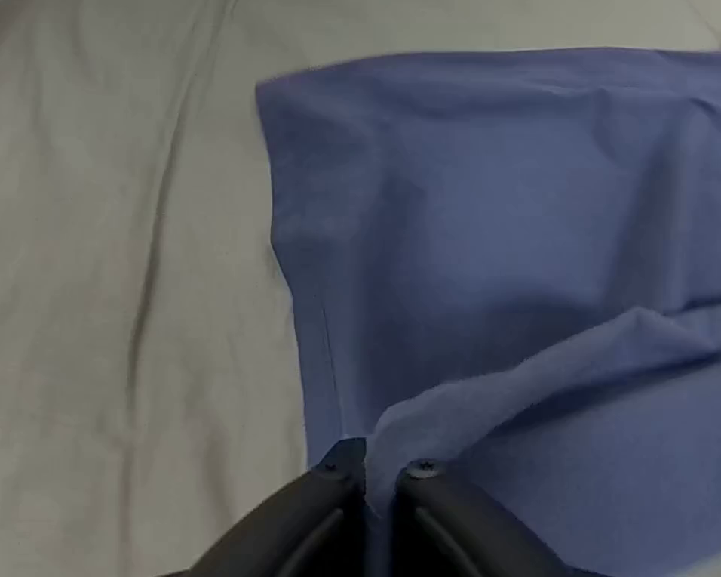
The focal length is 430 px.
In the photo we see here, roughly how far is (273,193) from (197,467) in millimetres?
151

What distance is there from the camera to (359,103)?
261mm

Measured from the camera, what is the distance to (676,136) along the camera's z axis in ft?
0.757

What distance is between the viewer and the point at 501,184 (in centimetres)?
22.5

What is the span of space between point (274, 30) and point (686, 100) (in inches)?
13.07

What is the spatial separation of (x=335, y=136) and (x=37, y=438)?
0.827 ft

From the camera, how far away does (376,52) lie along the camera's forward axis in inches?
11.10

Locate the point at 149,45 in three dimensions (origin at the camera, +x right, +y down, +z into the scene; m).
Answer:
(-0.192, -0.215, 0.316)

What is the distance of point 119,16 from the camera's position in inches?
13.86

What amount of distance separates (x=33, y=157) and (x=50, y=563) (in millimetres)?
295

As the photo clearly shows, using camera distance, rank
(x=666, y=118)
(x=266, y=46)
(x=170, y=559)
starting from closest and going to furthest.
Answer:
(x=170, y=559)
(x=666, y=118)
(x=266, y=46)

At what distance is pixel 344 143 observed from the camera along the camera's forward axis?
0.247 meters

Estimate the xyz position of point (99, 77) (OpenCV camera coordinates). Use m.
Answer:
(-0.235, -0.184, 0.307)

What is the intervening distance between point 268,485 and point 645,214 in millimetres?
251

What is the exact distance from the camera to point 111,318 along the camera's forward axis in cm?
21.5

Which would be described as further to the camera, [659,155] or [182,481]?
[659,155]

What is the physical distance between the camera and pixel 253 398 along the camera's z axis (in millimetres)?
194

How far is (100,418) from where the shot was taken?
0.193m

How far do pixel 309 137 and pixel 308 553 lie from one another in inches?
9.14

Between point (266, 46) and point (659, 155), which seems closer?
point (659, 155)

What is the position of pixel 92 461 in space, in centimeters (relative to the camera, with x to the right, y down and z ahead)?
(-13.9, 9.1, 18.4)

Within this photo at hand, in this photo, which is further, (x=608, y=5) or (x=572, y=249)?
(x=608, y=5)

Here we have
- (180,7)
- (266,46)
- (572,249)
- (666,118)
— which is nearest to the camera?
(572,249)
